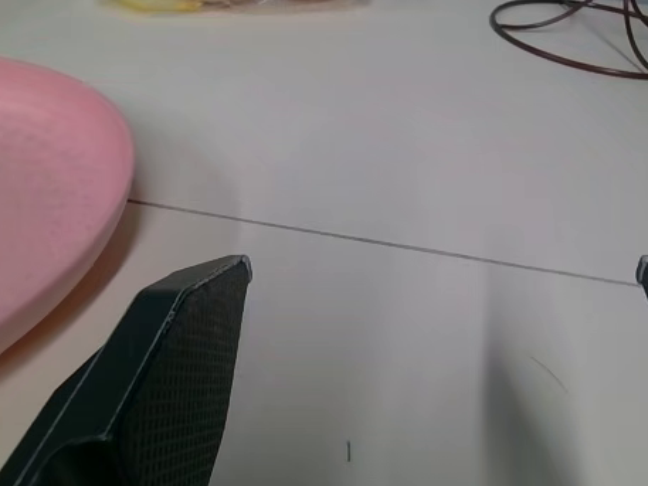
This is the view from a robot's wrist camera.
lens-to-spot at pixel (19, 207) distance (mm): 209
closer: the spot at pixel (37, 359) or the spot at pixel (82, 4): spot at pixel (37, 359)
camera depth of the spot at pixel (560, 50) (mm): 390
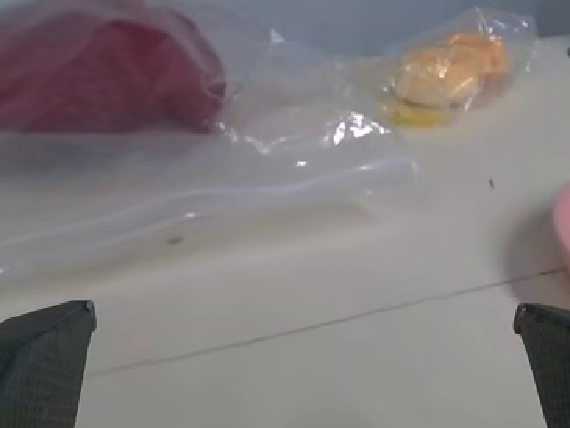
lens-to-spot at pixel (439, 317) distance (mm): 270
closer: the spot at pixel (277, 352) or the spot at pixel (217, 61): spot at pixel (277, 352)
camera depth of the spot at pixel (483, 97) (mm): 516
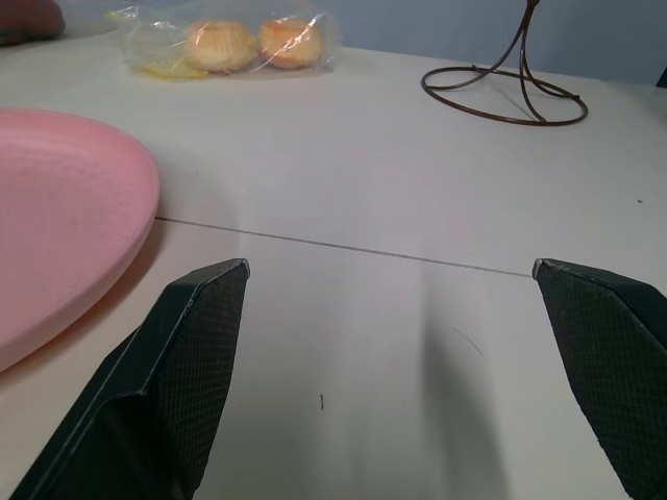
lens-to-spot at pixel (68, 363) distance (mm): 145
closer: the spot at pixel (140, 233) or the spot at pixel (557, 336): spot at pixel (557, 336)
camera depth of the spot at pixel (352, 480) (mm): 125
